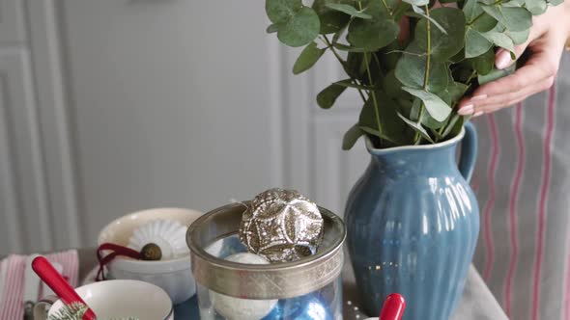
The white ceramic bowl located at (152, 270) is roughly 11.5 centimeters across.
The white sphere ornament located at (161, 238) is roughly 6.0 centimeters across.
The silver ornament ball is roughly 7.9 centimeters across.
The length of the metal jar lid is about 13.9 centimeters.
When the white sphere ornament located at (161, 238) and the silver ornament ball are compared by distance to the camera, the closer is the silver ornament ball.
